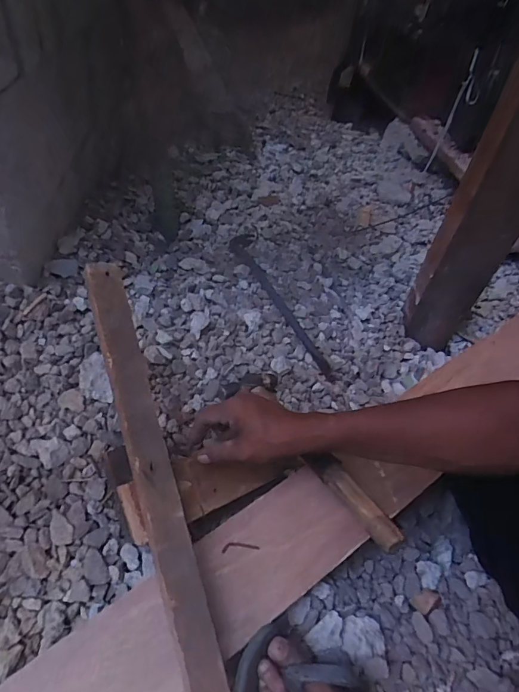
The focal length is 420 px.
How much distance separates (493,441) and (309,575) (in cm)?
25.5

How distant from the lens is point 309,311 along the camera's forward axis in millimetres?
835

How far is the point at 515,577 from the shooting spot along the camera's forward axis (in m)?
0.505

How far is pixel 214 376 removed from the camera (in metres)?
0.670

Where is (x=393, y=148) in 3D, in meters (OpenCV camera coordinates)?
(0.472, -0.695, 1.484)

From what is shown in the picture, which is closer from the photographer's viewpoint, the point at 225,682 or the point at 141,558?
the point at 225,682

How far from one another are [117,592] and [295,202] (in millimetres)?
968

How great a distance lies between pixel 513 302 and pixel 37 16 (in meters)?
1.121

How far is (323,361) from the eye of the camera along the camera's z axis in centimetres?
75.8

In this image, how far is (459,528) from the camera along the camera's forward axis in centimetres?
63.6

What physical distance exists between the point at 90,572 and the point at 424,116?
66.35 inches

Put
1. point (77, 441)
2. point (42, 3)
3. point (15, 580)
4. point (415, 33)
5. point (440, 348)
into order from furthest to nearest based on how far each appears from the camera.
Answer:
point (415, 33), point (440, 348), point (42, 3), point (77, 441), point (15, 580)

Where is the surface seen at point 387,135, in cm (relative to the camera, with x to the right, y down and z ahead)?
(46.5, -76.7, 153.2)

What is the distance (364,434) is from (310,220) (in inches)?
31.93

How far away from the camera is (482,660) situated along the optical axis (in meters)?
0.524

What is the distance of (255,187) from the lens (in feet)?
3.830

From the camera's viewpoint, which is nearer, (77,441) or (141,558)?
(141,558)

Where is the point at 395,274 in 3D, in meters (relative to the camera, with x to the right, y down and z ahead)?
(0.337, -0.176, 1.042)

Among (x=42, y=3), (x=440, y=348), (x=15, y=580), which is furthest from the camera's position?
(x=440, y=348)

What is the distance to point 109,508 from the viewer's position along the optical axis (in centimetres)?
53.0

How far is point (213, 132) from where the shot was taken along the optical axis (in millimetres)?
1267

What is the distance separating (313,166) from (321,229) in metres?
0.313

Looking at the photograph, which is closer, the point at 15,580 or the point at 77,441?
the point at 15,580
